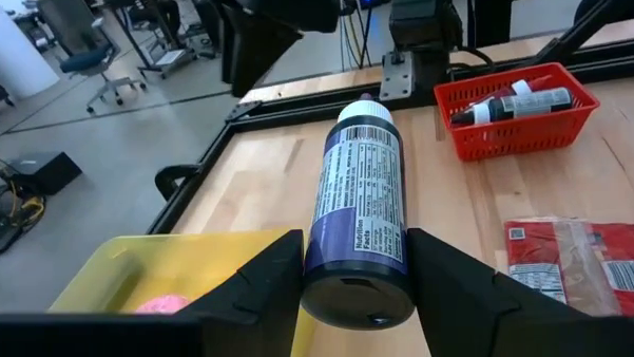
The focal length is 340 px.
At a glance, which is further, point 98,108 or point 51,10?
point 98,108

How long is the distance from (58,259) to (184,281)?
7.409 feet

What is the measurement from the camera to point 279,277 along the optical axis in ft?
0.235

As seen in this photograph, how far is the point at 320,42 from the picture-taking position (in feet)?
12.145

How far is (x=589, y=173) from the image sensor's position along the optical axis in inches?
13.72

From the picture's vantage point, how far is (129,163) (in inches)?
111.62

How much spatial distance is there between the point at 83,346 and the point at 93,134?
420.0 centimetres

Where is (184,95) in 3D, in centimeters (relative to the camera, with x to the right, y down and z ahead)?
(-141.6, -88.3, 367.4)

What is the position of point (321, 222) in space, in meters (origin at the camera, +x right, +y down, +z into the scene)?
(0.001, 0.014, 0.107)

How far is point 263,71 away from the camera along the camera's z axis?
28.9 cm

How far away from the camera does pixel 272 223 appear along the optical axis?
435 millimetres

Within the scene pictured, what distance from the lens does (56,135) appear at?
3.834 metres

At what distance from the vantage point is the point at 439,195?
387mm

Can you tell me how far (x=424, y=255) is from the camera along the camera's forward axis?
0.088 meters

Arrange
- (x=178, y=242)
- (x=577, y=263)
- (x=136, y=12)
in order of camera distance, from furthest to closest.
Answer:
1. (x=136, y=12)
2. (x=178, y=242)
3. (x=577, y=263)

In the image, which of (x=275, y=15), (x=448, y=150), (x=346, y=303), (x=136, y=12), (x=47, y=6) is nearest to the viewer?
(x=346, y=303)

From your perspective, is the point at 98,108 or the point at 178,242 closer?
the point at 178,242

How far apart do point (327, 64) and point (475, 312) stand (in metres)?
3.328

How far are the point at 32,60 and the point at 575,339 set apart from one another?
6823 millimetres

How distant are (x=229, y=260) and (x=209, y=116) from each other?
294.2 centimetres

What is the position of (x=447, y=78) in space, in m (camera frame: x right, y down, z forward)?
(0.201, -0.153, 0.520)

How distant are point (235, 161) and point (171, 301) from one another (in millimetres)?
279

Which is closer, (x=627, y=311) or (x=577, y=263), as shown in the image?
(x=627, y=311)
